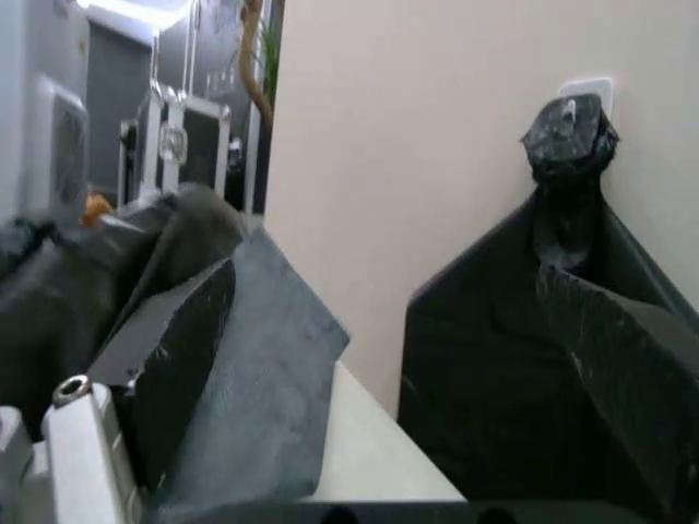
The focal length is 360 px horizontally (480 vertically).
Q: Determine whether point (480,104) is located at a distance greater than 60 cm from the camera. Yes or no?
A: no
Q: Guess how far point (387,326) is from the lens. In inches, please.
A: 20.9 in
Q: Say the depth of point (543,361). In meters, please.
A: 0.337 m
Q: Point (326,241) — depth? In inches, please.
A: 25.2 in
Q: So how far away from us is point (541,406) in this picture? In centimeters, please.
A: 33.6 cm
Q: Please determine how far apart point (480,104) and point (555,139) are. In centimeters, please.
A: 12.7 cm
